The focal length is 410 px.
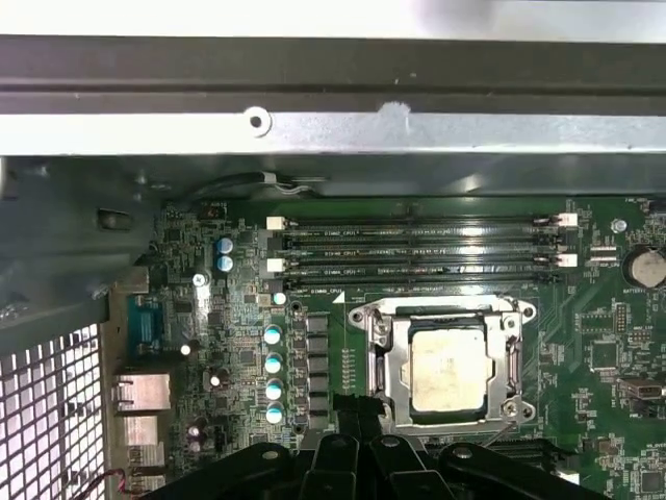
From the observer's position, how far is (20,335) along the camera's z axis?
132mm

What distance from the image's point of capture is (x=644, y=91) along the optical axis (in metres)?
0.071

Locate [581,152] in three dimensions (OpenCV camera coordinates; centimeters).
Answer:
(4.4, -1.8, 7.2)

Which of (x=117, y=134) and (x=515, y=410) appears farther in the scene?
(x=515, y=410)

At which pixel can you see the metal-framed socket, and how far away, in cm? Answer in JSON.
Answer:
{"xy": [379, 359], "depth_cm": 22.1}

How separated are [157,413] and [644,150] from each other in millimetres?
207

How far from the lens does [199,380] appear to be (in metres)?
0.220

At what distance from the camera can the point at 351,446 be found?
0.353 feet

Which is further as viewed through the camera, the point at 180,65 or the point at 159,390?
the point at 159,390

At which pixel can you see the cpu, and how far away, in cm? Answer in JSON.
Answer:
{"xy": [450, 366], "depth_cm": 21.9}

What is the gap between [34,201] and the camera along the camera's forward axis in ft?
0.311

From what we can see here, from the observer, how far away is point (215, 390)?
22.1 cm

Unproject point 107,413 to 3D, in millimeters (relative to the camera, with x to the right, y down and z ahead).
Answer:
(-100, 70, 183)

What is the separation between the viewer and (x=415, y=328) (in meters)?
0.219

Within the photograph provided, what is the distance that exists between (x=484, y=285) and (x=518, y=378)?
0.054m

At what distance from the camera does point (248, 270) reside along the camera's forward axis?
220 mm

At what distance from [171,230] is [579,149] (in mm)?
194

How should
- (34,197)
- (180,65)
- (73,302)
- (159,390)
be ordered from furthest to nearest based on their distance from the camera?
1. (159,390)
2. (73,302)
3. (34,197)
4. (180,65)

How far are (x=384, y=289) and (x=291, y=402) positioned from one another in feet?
0.261

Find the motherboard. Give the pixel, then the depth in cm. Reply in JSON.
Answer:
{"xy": [604, 354], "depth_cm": 23.2}
